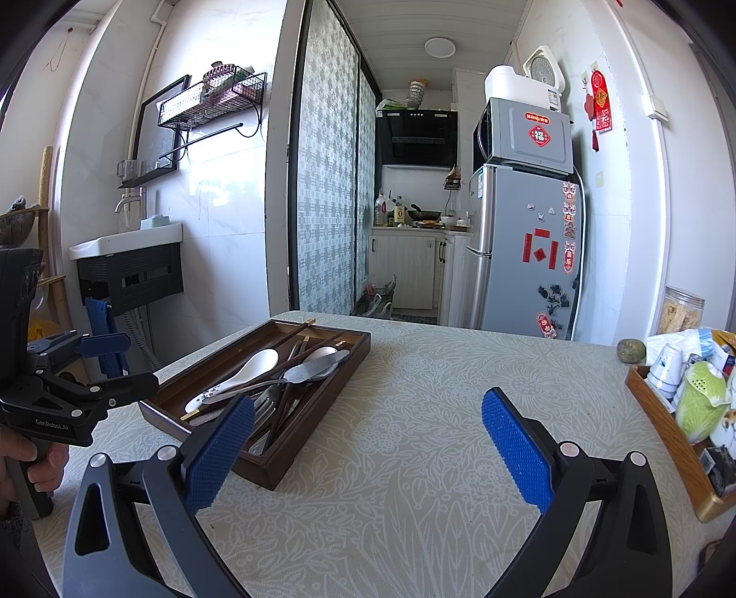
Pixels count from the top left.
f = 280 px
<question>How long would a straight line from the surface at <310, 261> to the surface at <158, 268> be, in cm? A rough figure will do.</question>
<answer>Approx. 66 cm</answer>
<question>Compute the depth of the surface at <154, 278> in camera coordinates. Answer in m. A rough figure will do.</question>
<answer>Approx. 0.79 m</answer>
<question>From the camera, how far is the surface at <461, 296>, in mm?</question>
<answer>Approx. 1275 mm</answer>
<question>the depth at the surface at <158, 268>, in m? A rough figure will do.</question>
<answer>Approx. 0.79 m</answer>
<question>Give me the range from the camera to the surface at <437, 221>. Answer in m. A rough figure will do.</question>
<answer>Approx. 2.32 m</answer>
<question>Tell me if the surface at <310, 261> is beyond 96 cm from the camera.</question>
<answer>Yes</answer>
